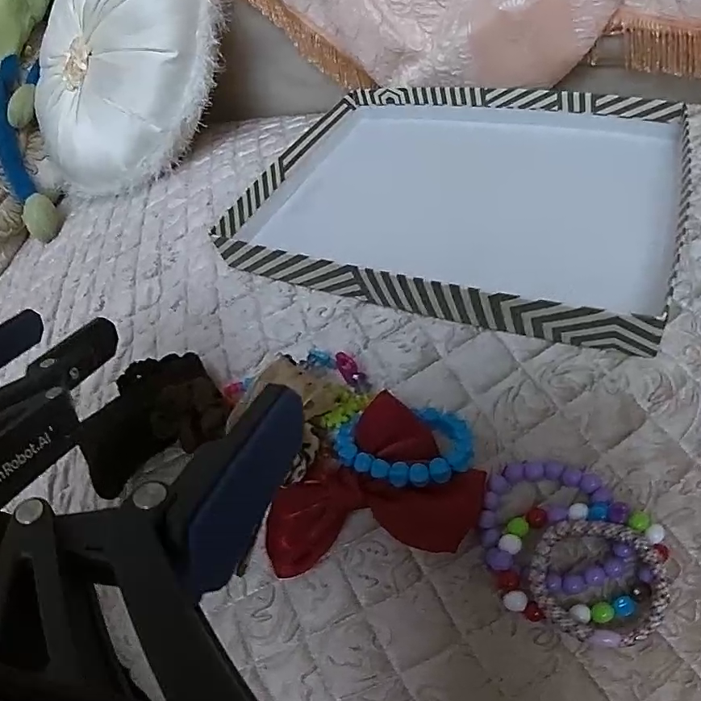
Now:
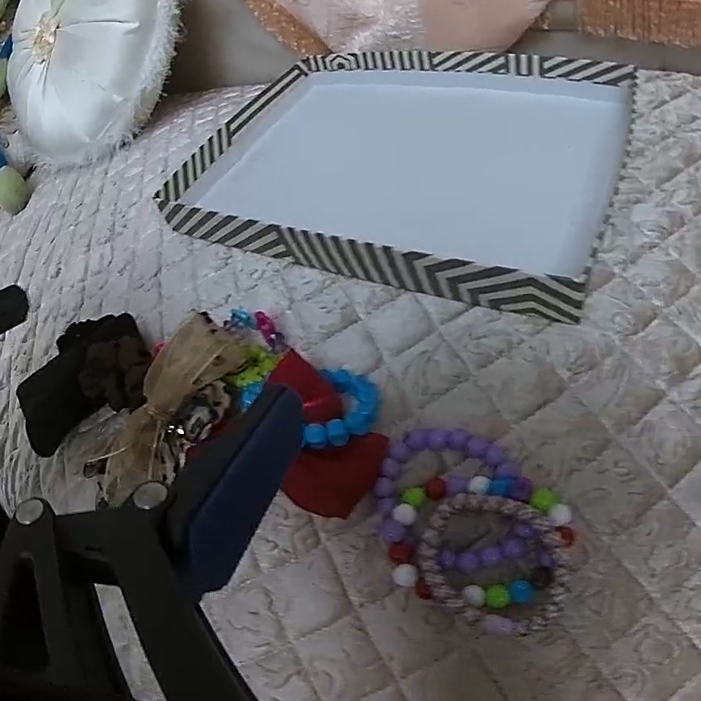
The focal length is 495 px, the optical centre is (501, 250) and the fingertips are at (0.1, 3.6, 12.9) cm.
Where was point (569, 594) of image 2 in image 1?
[668, 605]
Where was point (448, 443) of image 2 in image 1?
[546, 474]
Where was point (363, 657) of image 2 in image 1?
[473, 681]
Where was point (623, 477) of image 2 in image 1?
out of view
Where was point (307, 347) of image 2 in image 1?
[390, 386]
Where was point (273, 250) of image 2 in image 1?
[344, 289]
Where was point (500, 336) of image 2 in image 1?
[582, 371]
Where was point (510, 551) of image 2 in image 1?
[610, 570]
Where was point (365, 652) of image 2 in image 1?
[474, 676]
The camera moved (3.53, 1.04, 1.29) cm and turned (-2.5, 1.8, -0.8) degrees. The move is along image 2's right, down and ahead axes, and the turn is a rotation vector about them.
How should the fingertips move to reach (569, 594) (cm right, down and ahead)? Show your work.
Match in image 1: (668, 605)
Lens distortion: too large to triangulate
Depth ≈ 15.6 cm
Right of the camera ≈ 2.7 cm
Down from the camera ≈ 13.3 cm
From the fingertips = (right, down, depth) - fingertips = (2.7, 13.3, 15.6) - (0.1, 3.6, 12.9) = (2.6, 9.7, 2.7) cm
Between the fingers? no
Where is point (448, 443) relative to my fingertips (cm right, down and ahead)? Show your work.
Match in image 1: (546, 474)
Lens distortion: too large to triangulate
Depth ≈ 20.3 cm
Right of the camera ≈ -2.3 cm
Down from the camera ≈ 8.4 cm
From the fingertips = (right, down, depth) - fingertips = (-2.3, 8.4, 20.3) - (0.1, 3.6, 12.9) = (-2.4, 4.8, 7.4) cm
Between the fingers? no
